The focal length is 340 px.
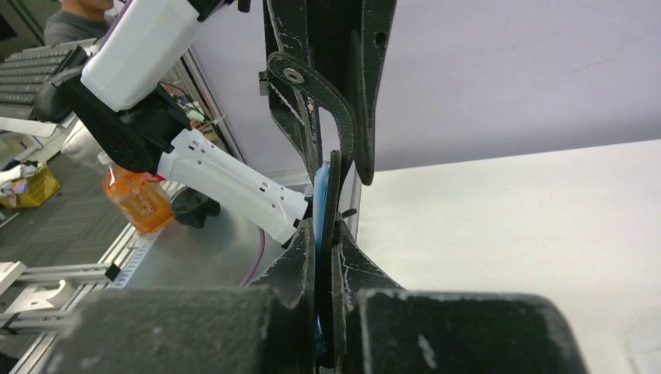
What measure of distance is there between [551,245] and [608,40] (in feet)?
1.152

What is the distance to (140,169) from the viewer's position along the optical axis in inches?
16.61

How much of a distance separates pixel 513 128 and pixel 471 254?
0.995ft

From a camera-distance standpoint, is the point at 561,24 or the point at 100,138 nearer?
the point at 100,138

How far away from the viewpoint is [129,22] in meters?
0.314

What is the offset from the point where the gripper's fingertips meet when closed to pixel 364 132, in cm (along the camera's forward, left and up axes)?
(4.3, -2.2, 4.9)

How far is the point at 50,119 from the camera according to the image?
465 millimetres

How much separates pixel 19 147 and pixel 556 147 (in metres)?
4.807

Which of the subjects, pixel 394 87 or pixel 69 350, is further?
pixel 394 87

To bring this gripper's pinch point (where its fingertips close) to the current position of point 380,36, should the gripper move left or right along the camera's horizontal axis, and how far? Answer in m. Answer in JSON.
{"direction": "right", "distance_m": 0.031}

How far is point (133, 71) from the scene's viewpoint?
348 millimetres

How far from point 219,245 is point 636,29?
0.815 metres

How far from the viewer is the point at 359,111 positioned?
0.634 ft

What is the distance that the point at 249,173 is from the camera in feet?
1.510

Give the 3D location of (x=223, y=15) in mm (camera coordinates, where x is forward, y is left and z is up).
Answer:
(616, 194, 317)

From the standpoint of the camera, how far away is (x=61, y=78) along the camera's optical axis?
0.476m

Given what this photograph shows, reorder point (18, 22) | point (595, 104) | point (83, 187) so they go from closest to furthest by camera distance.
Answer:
point (595, 104), point (83, 187), point (18, 22)

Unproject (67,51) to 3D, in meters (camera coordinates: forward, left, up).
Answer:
(0.544, 0.426, 0.223)

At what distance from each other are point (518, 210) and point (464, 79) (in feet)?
0.842

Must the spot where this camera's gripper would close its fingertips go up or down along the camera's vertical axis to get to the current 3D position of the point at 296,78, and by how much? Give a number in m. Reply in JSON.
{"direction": "up", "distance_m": 0.075}

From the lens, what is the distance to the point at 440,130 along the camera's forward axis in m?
0.699

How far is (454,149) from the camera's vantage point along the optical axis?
723 mm

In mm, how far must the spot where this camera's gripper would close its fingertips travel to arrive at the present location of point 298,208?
323

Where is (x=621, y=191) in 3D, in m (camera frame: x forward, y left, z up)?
(0.539, -0.473, -0.005)

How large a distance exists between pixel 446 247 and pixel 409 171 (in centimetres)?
21.2

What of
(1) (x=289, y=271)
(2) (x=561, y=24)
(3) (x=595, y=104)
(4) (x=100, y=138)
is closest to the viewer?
(1) (x=289, y=271)

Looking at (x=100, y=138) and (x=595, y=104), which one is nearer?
(x=100, y=138)
